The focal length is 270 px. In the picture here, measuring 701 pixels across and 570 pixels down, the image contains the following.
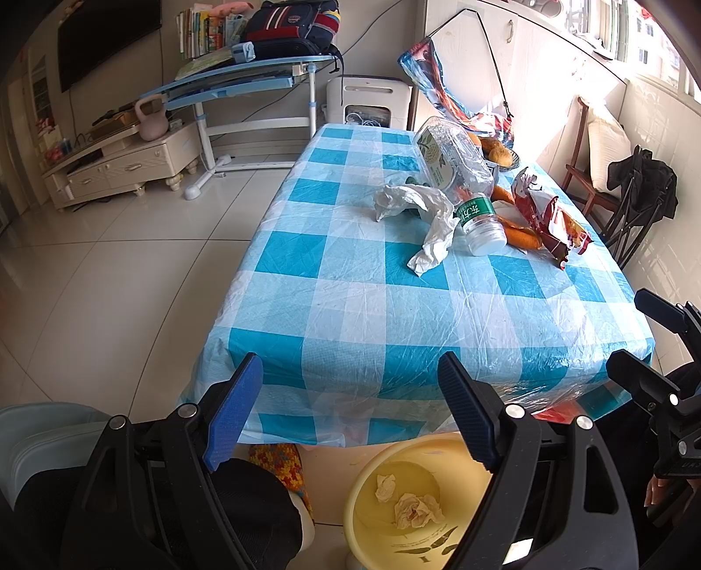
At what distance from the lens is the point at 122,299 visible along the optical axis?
2.373 ft

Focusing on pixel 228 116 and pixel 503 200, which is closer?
pixel 503 200

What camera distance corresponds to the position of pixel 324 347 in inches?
7.04

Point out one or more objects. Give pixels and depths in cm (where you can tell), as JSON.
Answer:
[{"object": "empty clear bottle", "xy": [460, 189]}, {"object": "blue-checked table", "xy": [394, 307], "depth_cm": 20.3}, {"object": "desk", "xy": [246, 83], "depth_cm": 71.9}, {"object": "red snack wrapper", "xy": [548, 215], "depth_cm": 23.3}, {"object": "crumpled white plastic bag", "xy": [440, 228], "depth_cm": 22.8}, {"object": "yellow bin", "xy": [421, 509], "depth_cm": 36.3}]

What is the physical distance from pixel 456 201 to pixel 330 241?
0.131 m

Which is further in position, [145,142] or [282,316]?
[145,142]

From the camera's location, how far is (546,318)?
19.7 centimetres

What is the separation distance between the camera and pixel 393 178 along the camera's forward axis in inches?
13.68

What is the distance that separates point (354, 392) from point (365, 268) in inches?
4.07

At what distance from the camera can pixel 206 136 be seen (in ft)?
3.652

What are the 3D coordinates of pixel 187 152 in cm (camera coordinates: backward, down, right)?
(-113.5, -70.6, -86.3)

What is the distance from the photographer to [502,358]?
0.173 meters

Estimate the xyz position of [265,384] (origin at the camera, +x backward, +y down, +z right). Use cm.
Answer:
(-19.9, 8.0, -6.7)

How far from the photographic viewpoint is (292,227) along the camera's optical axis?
0.867ft

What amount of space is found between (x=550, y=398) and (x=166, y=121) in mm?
1682

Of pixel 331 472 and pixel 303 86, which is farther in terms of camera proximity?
pixel 303 86

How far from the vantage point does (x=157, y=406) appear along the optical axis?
511mm

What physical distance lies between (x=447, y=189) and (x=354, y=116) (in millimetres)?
1042
